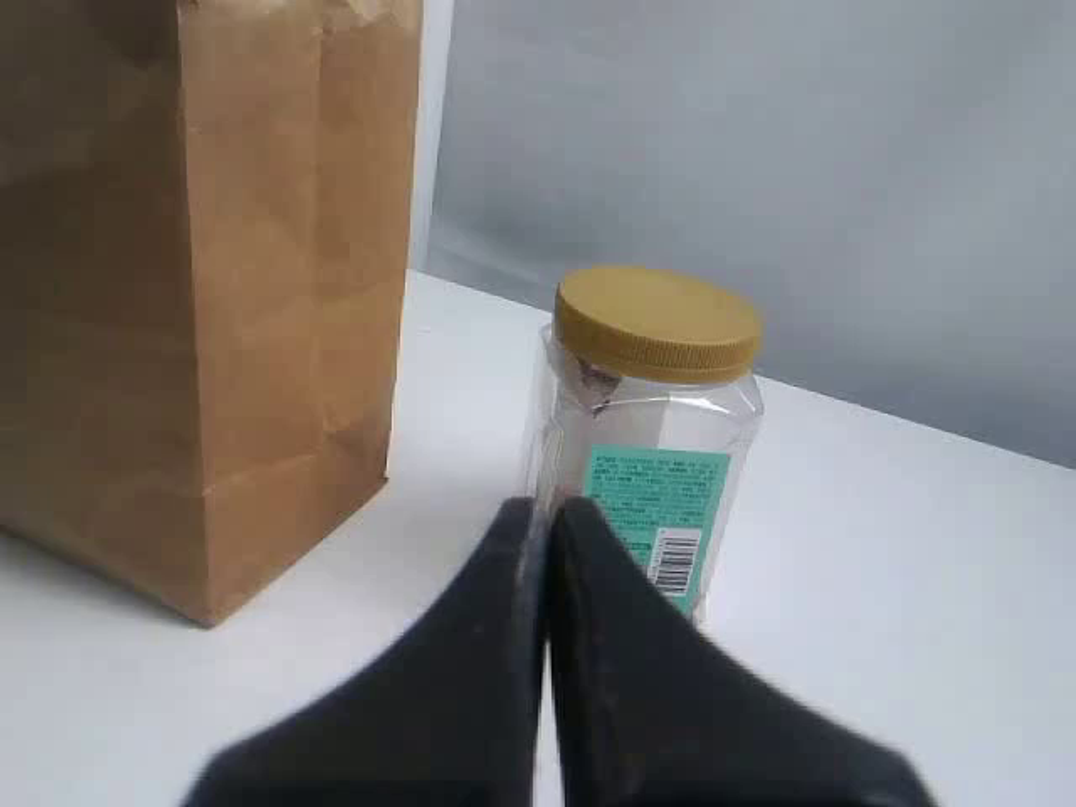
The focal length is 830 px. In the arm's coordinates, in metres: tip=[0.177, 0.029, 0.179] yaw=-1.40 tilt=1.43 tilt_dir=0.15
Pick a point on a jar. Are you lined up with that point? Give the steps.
Jar: pixel (648, 441)
Going straight down, the gripper lands: below the image
Offset right in the image ≈ 0.062 m
Offset up in the image ≈ 0.199 m
Image right, in the arm's axes = (cos(yaw), sin(yaw)) = (cos(-1.40), sin(-1.40)) = (0.170, -0.985)
Image up, in the arm's axes = (-sin(yaw), cos(yaw)) = (0.985, 0.170)
Move = offset right × image right + offset up × image up = 0.062 × (0.170, -0.985) + 0.199 × (0.985, 0.170) = (0.207, -0.027) m
New position = tip + move = (0.177, 0.029) + (0.207, -0.027) = (0.384, 0.002) m
Distance to move = √(0.207² + (-0.027)²) = 0.209 m
Lined up (within 0.02 m)? 0.209 ≥ 0.02, so no
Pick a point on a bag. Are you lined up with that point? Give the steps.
Bag: pixel (204, 286)
Going straight down, the gripper lands: below the image
Offset right in the image ≈ -0.115 m
Offset up in the image ≈ 0.193 m
Image right, in the arm's axes = (cos(yaw), sin(yaw)) = (cos(-1.40), sin(-1.40)) = (0.170, -0.985)
Image up, in the arm's axes = (-sin(yaw), cos(yaw)) = (0.985, 0.170)
Move = offset right × image right + offset up × image up = -0.115 × (0.170, -0.985) + 0.193 × (0.985, 0.170) = (0.171, 0.146) m
New position = tip + move = (0.177, 0.029) + (0.171, 0.146) = (0.348, 0.175) m
Distance to move = √(0.171² + 0.146²) = 0.225 m
Lined up (within 0.02 m)? 0.225 ≥ 0.02, so no
